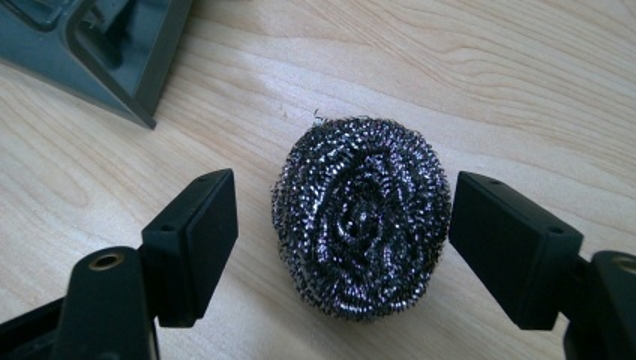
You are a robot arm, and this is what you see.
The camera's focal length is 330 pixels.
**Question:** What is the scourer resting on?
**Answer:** a light wood-grain surface

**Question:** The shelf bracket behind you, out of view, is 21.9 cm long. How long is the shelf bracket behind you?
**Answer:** The shelf bracket is 21.9 cm long.

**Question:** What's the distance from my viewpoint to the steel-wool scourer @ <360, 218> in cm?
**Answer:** 10.2

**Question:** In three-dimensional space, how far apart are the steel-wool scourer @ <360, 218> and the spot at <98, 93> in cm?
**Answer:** 11.9

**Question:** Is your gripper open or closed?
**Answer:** My gripper is open.

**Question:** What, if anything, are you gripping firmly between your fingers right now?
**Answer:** I'm not gripping anything firmly right now.

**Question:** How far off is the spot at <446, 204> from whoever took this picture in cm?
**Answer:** 8.8

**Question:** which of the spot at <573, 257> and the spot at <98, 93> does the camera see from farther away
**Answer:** spot at <98, 93>

